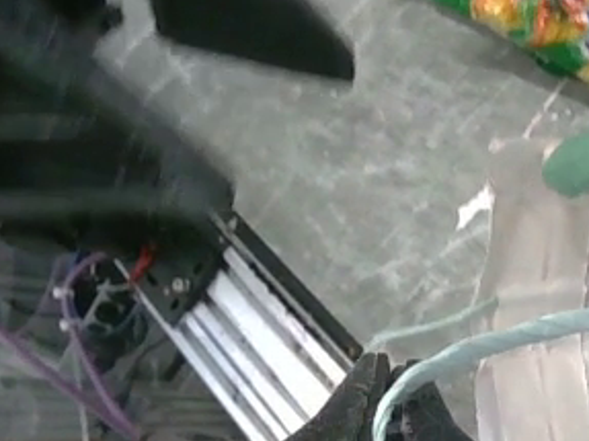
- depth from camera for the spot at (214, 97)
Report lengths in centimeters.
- 67.6cm
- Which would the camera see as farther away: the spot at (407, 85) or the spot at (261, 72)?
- the spot at (261, 72)
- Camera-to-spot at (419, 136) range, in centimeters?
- 53.9cm
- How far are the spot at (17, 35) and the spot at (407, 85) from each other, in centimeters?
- 37.7cm
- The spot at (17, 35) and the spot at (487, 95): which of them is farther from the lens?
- the spot at (487, 95)
